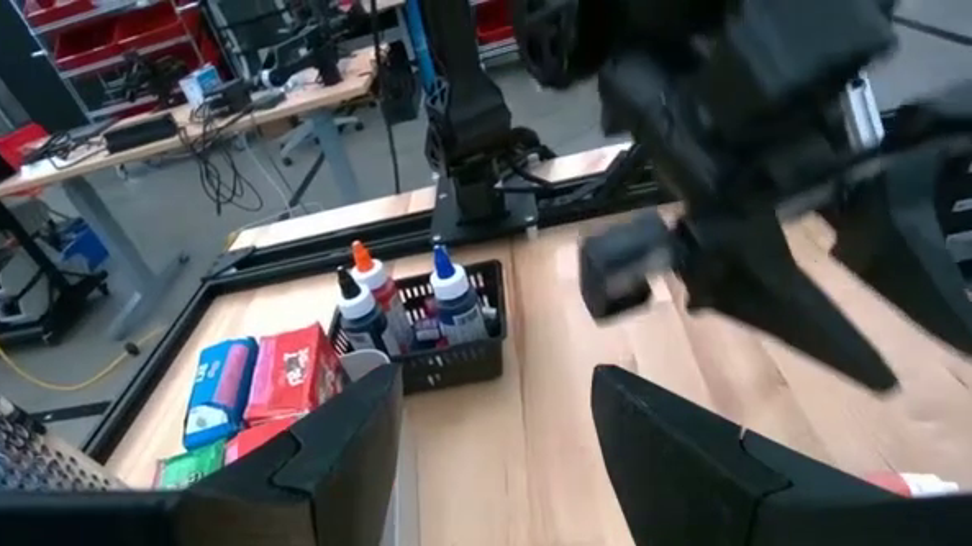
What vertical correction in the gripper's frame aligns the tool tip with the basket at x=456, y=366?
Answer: 14.0 cm down
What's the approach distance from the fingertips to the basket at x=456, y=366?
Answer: roughly 28.6 cm
